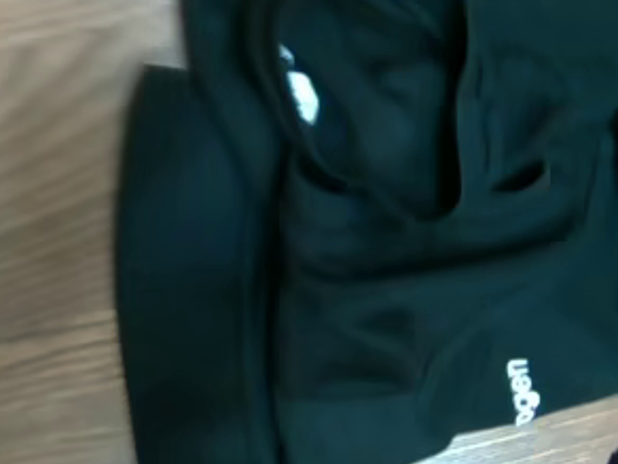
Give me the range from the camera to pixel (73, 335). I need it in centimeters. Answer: ~31.1cm
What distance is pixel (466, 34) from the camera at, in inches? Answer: ~11.4in
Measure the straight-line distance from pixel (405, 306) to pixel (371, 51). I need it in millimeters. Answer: ~107mm
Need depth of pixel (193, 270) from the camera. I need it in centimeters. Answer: ~29.9cm
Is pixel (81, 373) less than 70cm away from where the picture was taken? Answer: yes
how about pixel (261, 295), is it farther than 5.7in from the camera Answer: yes
